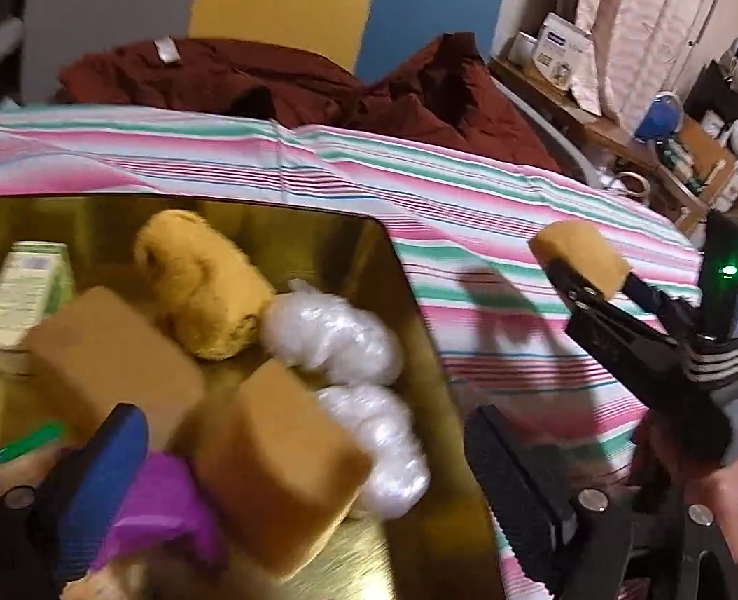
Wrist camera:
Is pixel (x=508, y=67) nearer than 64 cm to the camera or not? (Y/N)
N.

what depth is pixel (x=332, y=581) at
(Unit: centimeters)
16.2 cm.

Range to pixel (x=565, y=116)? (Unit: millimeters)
1038 mm.

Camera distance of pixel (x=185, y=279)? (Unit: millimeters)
183 mm.

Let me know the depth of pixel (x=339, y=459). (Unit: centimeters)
13.9 cm.

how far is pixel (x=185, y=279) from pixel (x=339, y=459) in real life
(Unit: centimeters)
10.7 cm.

